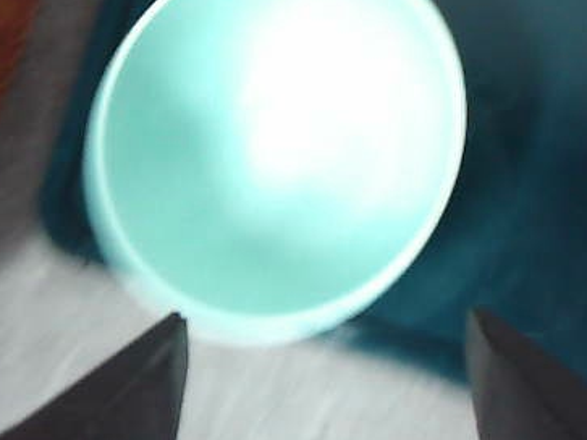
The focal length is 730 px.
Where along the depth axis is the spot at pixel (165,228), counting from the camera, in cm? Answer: about 24.7 cm
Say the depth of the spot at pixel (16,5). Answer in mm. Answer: about 310 mm
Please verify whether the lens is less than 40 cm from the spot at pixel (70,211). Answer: yes
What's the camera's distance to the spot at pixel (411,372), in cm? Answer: about 25.5 cm
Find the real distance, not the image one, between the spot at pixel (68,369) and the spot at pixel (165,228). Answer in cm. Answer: about 9.2 cm
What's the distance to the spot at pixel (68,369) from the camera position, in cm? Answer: about 30.3 cm
